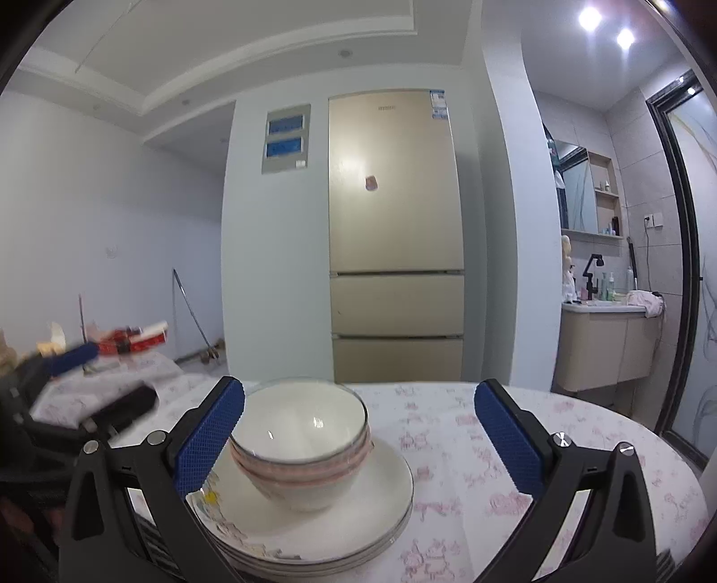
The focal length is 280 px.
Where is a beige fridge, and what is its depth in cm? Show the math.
Location: (394, 201)
Edges: (330, 237), (461, 235)
Span in pixels = sqrt((461 - 330)^2 + (237 - 235)^2) = 131 px
True span: about 50.0 cm
Depth = focal length * true span / span in pixels = 280 * 50.0 / 131 = 106.9 cm
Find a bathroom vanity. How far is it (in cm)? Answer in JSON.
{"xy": [588, 335], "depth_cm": 92.1}
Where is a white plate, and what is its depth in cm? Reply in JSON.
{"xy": [250, 517], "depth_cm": 17.4}
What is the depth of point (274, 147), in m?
1.565
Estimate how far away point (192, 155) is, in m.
2.439
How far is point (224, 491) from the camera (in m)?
0.194
